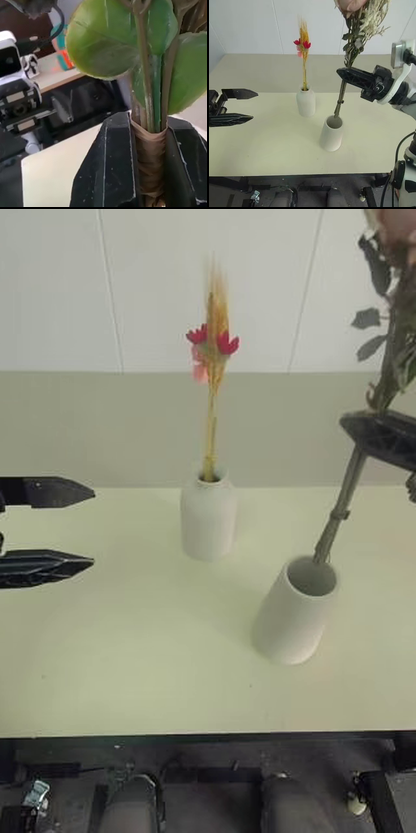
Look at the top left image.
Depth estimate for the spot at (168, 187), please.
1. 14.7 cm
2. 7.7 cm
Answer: 2
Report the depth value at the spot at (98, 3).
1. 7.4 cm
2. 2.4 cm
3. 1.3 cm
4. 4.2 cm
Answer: 1
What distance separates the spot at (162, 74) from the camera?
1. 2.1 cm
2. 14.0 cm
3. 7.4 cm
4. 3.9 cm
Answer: 3
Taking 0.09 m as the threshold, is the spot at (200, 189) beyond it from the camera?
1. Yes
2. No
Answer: 2
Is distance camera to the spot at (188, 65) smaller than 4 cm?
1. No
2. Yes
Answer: 1
